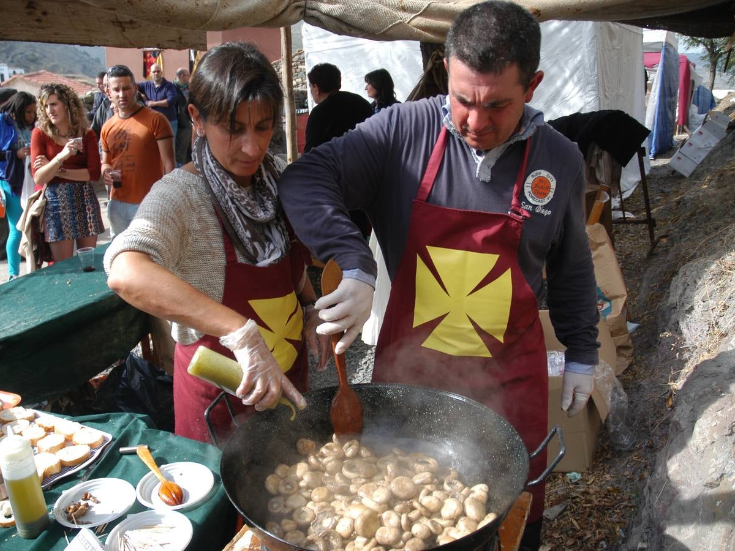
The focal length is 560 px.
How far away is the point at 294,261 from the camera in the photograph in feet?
6.67

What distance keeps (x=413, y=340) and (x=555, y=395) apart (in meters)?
1.71

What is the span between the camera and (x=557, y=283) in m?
2.08

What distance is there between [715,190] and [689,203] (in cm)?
61

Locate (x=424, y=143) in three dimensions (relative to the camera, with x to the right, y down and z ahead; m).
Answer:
(0.19, -0.45, 1.90)

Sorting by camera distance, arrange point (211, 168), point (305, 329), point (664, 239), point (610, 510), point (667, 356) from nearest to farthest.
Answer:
point (211, 168) → point (305, 329) → point (610, 510) → point (667, 356) → point (664, 239)

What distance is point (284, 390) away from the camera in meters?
1.47

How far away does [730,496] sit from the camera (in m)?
2.18

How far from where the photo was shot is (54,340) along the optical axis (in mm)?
3035

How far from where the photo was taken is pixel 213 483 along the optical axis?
1.60 metres

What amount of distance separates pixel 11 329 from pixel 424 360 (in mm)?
2158

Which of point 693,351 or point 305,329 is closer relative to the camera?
point 305,329

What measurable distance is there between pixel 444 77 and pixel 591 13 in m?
2.14

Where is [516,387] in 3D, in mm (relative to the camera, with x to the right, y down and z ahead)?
(522, 395, 1975)

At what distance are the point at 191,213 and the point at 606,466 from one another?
9.85 feet

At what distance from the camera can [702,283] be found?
4.09 metres

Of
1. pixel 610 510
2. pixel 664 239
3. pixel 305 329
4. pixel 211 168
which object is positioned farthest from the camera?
pixel 664 239

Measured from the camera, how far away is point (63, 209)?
4949 millimetres

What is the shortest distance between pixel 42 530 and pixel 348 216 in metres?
1.19

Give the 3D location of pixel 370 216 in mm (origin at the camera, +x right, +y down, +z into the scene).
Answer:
(12, -225, 2133)

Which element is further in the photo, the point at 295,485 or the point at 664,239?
the point at 664,239

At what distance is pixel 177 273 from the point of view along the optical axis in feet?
5.45

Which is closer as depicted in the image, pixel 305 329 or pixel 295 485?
pixel 295 485
